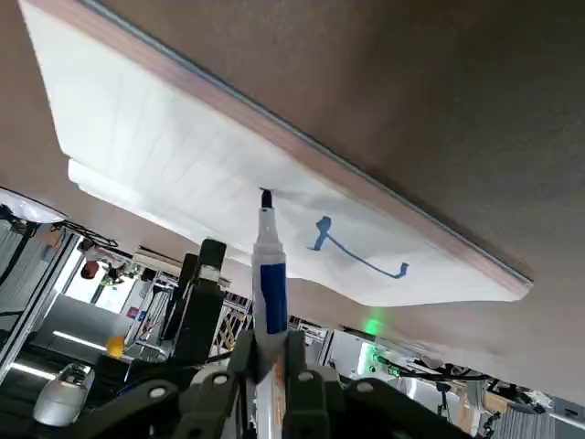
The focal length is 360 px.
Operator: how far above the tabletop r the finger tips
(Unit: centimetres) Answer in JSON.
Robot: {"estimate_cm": 6.5}
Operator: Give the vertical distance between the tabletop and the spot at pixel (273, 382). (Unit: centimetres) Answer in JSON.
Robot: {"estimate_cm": 7.8}
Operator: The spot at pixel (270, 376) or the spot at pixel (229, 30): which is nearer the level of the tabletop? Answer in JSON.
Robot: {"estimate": "spot at pixel (229, 30)"}
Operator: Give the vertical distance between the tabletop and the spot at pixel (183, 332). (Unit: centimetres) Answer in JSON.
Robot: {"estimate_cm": 8.8}
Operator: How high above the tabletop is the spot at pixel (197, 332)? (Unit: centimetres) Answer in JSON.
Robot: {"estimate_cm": 8.4}
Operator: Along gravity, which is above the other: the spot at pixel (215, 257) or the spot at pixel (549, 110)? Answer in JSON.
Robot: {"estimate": "spot at pixel (215, 257)"}
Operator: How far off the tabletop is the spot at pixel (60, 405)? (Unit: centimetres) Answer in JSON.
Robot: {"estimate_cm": 15.6}
